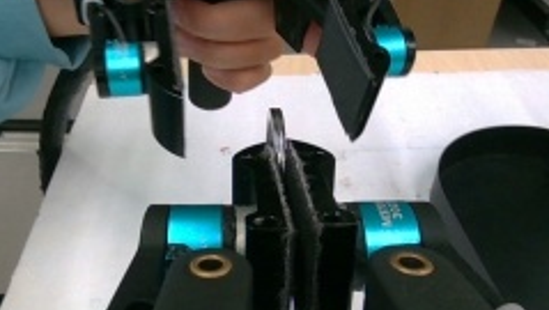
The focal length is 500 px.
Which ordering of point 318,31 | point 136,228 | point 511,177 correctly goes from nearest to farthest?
point 318,31, point 136,228, point 511,177

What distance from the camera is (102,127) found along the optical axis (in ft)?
1.520

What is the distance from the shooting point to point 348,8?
16.1cm

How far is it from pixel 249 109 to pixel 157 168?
4.71 inches

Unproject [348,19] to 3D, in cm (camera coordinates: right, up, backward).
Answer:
(2.2, 4.2, -15.9)

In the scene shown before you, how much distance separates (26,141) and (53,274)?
131.9cm

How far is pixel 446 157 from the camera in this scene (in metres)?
0.405

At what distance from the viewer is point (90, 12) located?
15.3cm

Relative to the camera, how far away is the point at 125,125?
0.467 meters

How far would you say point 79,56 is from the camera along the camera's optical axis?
315mm

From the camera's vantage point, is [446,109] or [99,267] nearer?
[99,267]

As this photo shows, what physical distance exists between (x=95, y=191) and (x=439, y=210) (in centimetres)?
26.1

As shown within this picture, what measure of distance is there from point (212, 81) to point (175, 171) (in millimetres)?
188

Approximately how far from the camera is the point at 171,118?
133 millimetres

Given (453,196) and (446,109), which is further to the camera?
(446,109)

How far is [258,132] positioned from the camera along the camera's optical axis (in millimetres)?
462

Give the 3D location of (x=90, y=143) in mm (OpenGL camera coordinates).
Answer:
(-169, 10, -443)

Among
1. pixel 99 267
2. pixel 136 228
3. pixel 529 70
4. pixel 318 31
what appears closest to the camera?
pixel 318 31

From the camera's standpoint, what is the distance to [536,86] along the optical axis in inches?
21.36

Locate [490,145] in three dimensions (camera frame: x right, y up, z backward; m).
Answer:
(0.175, 0.007, -0.426)

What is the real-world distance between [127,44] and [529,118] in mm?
443

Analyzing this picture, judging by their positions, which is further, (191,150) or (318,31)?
(191,150)
